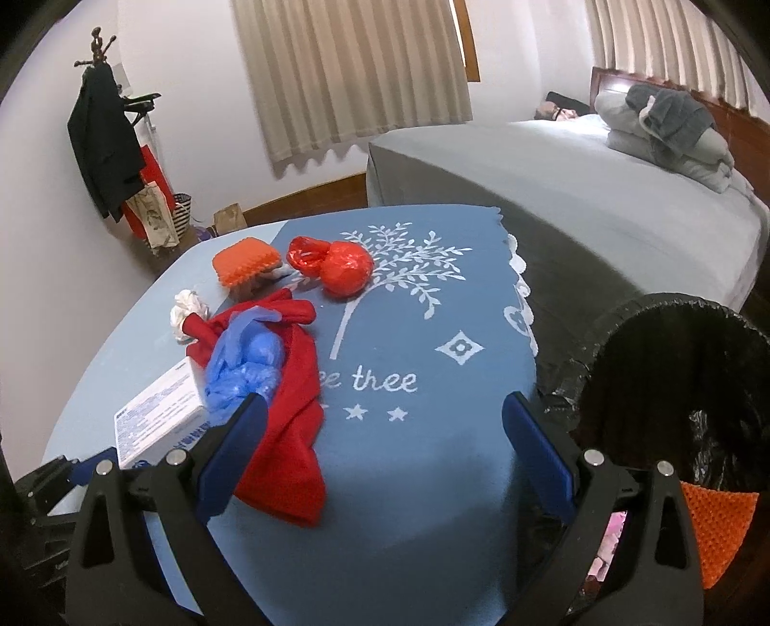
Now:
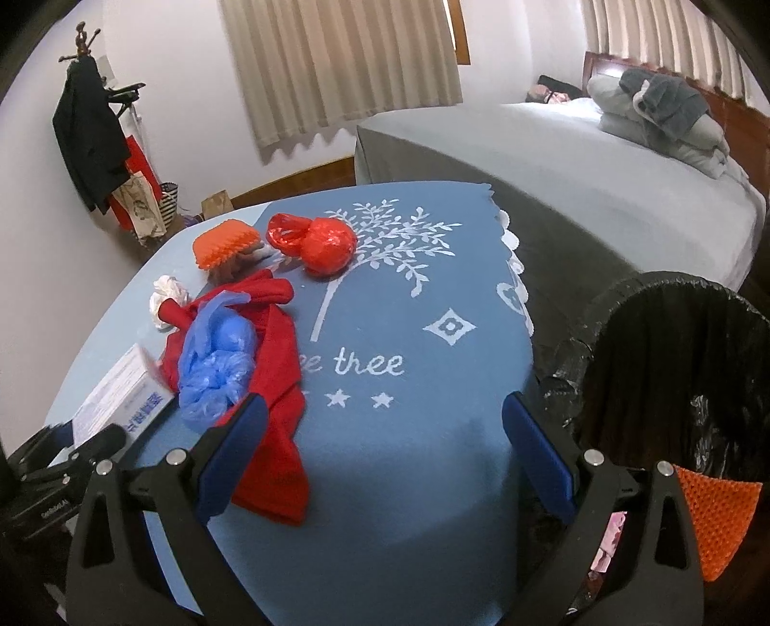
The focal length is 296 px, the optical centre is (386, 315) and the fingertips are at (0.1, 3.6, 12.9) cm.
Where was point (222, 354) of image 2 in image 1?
[253, 367]
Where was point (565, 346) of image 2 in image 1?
[565, 366]
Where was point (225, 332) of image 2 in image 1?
[256, 347]
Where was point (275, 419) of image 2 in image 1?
[295, 429]
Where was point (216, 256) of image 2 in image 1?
[239, 275]
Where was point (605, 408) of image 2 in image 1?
[604, 427]
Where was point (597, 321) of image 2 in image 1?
[596, 343]
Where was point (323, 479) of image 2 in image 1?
[338, 485]
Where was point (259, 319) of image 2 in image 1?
[283, 337]
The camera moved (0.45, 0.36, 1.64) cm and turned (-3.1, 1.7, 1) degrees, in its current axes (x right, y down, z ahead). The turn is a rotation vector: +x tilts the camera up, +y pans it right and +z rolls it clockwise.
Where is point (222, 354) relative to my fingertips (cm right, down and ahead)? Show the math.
Match in image 1: (253, 367)
Lens distortion: too large to triangulate
Estimated depth ~ 15.9 cm
Right of the camera ~ -10.0 cm
Down from the camera ~ 2.4 cm
From the fingertips = (right, down, depth) - fingertips = (-10.0, 2.4, 15.9) - (0.1, 3.6, 12.9) = (-10.1, -1.2, 3.0) cm
Between the fingers? no
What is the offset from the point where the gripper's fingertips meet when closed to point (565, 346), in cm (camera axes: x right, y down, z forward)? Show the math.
Match in image 1: (565, 366)
Lens distortion: too large to triangulate
Estimated depth ~ 14.1 cm
Right of the camera ~ 9.9 cm
Down from the camera ~ 1.7 cm
From the fingertips = (right, down, depth) - fingertips = (9.9, 1.7, 14.1) - (0.1, 3.6, 12.9) = (9.8, -1.9, 1.2) cm
Between the fingers? no
